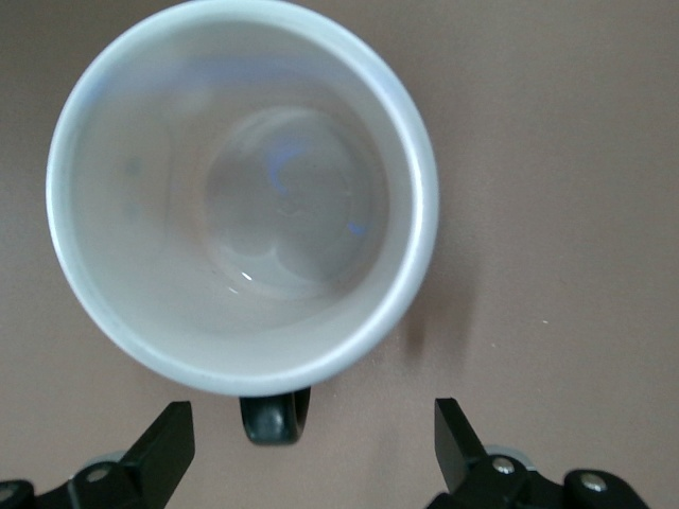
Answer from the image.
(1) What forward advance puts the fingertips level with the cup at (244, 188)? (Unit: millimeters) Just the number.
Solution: 26
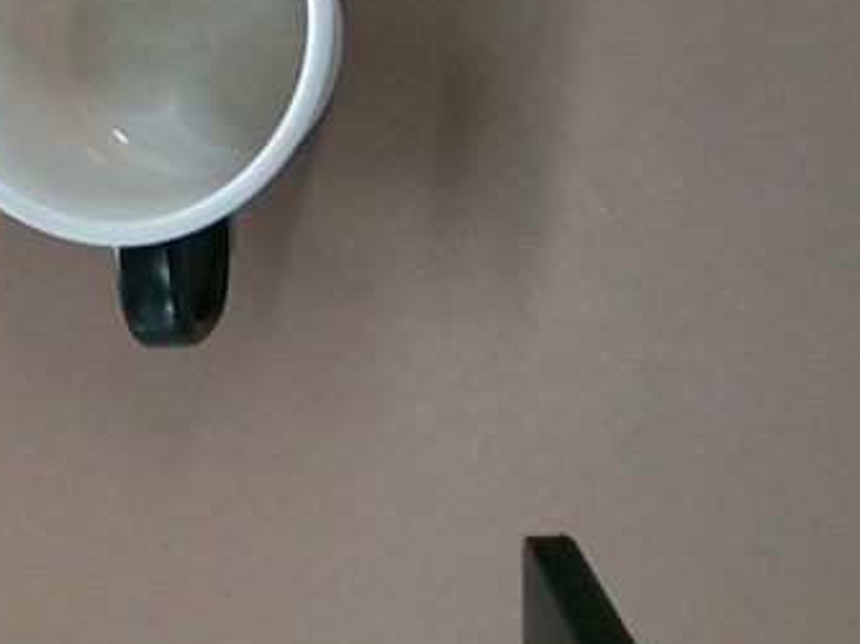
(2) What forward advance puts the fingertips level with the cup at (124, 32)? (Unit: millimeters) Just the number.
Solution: 142
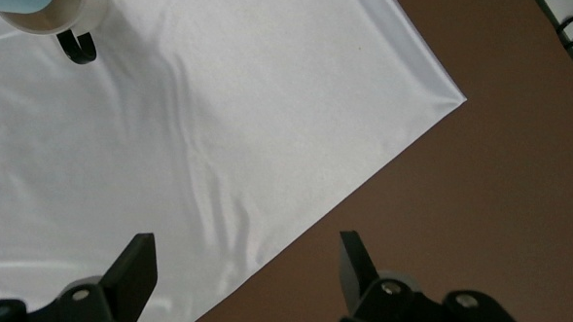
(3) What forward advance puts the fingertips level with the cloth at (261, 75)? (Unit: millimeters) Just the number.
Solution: 332
